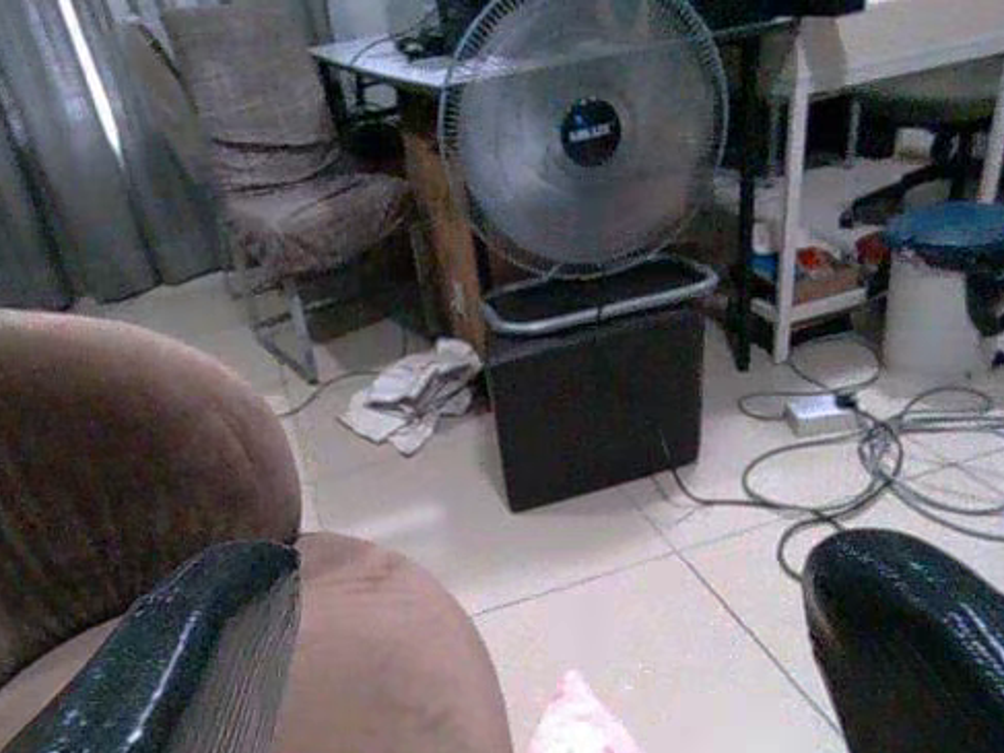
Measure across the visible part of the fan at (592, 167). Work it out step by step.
Physical span ≈ 41.4 cm
Edges: (446, 167), (714, 167)
Apparent span = 714 − 446 = 268 px
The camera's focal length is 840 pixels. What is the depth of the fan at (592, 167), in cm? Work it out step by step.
Distance from the camera = focal length × physical span ÷ apparent span = 840 × 41.4 ÷ 268 = 129.8 cm
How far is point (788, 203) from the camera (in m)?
1.58
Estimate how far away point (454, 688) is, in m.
0.70
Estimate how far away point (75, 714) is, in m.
0.07
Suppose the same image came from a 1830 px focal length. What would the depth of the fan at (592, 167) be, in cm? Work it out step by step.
Distance from the camera = focal length × physical span ÷ apparent span = 1830 × 41.4 ÷ 268 = 282.7 cm
